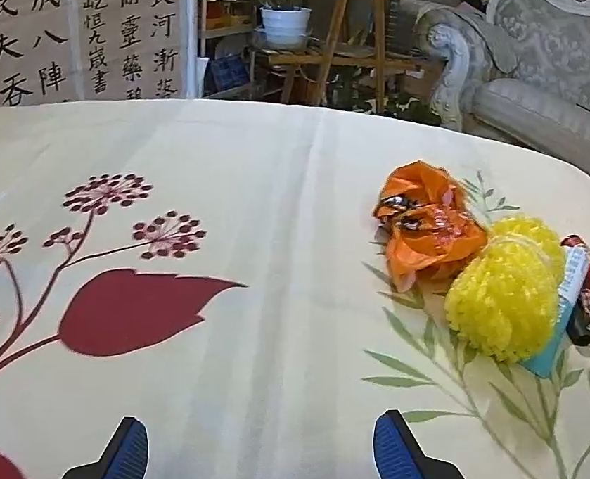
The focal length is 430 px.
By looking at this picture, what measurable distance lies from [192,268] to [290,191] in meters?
0.10

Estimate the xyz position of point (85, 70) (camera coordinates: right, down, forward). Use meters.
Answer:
(-0.474, -0.418, 0.879)

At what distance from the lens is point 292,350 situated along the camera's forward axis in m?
0.17

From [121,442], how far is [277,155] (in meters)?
0.26

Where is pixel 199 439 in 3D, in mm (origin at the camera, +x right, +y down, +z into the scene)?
(-33, 68, 134)

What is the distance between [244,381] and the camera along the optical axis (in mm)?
156

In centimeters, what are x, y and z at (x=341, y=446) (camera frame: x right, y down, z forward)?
(1.7, 7.1, 13.8)

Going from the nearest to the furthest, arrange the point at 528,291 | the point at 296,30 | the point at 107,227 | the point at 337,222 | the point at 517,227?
the point at 528,291, the point at 517,227, the point at 107,227, the point at 337,222, the point at 296,30

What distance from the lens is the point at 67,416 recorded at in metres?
0.13

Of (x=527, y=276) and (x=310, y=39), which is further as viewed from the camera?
(x=310, y=39)

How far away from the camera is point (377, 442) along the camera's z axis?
11.0 cm

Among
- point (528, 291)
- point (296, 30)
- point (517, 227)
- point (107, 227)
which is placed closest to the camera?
point (528, 291)

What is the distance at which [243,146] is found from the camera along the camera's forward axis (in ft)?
1.07

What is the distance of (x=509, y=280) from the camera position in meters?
0.16

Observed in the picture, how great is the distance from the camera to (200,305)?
186 mm

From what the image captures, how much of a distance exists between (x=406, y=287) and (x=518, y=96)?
1.62m

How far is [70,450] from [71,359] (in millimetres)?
42

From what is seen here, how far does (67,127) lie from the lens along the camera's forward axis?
34.7 cm

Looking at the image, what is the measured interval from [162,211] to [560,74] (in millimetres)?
2227

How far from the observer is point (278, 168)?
30.2 centimetres

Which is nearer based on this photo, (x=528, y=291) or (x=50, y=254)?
(x=528, y=291)

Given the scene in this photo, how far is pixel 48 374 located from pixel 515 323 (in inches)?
7.46

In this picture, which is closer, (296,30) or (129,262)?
(129,262)
